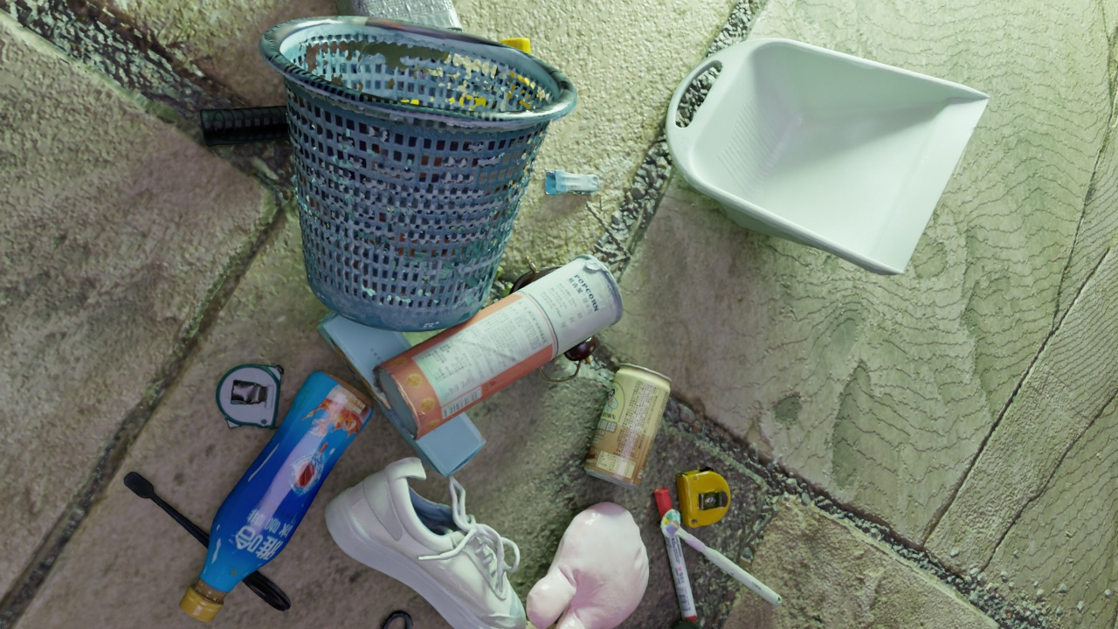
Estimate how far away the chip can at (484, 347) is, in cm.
68.2
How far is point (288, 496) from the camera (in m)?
0.645
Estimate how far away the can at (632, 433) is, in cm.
80.4
